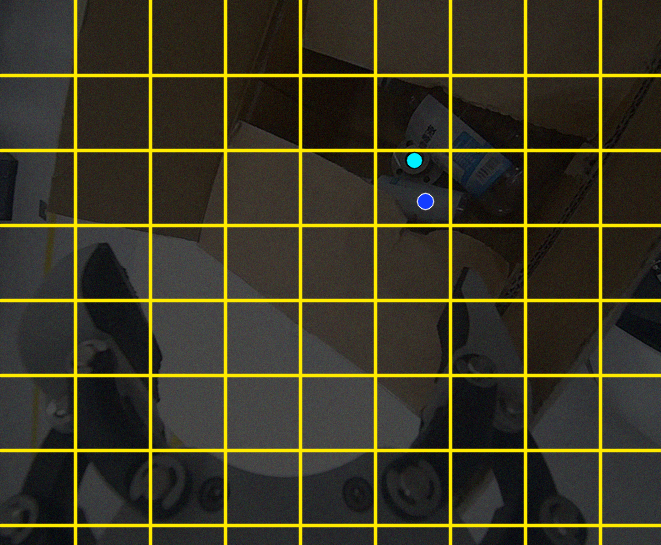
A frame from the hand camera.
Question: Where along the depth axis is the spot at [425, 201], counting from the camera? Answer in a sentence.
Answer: That's 0.337m.

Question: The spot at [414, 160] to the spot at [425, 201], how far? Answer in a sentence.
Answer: I'd say 0.059m.

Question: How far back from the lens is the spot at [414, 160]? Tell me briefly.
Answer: 0.367m, roughly.

